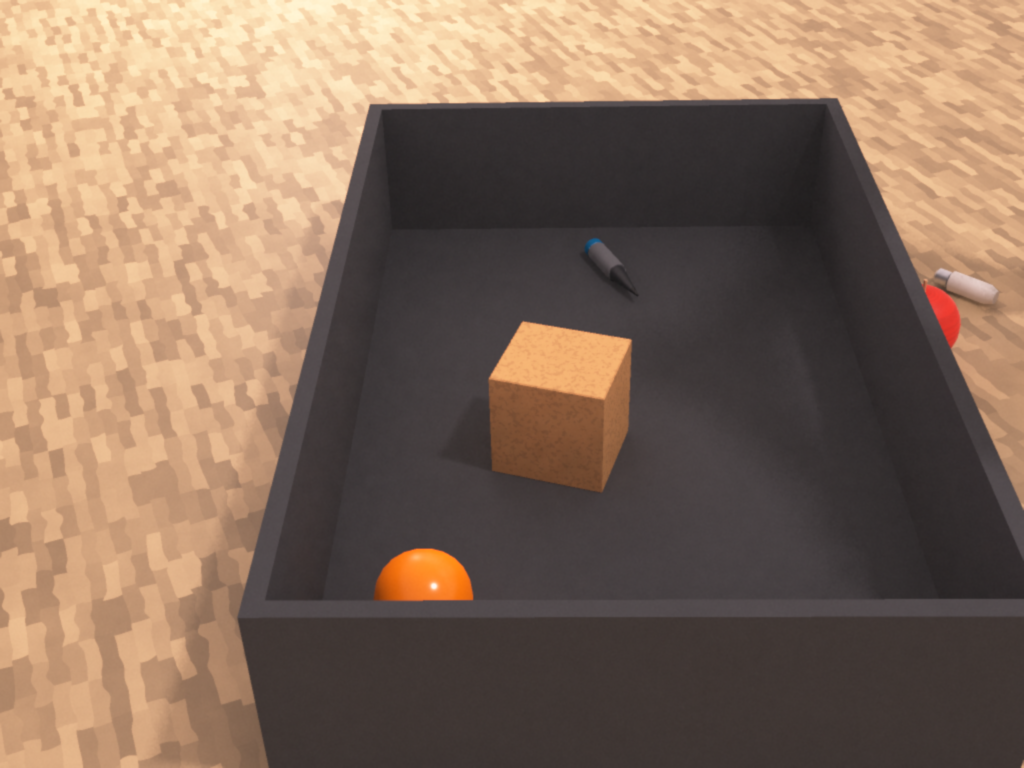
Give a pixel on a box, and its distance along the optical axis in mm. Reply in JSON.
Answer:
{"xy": [560, 405], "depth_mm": 837}

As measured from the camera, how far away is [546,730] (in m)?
0.670

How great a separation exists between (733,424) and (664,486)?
0.087 metres

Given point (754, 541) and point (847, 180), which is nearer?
point (754, 541)

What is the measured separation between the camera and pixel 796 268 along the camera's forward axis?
109.9 cm

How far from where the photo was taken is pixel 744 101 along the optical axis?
3.595ft

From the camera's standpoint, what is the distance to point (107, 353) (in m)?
1.023

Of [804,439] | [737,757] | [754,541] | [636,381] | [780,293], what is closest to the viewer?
[737,757]

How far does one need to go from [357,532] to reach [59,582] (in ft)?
0.622

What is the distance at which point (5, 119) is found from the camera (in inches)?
54.62

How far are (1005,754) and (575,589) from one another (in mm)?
260

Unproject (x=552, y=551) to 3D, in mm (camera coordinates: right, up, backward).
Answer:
(26, -107, -825)

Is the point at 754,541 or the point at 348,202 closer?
the point at 754,541

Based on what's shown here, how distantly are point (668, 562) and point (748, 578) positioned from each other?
5.1 centimetres

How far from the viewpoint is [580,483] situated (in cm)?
87.0

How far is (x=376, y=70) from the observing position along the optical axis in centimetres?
147.4

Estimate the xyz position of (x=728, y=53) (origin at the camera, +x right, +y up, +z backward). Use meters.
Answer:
(0.251, 0.383, -1.492)

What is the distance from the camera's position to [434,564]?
2.399ft
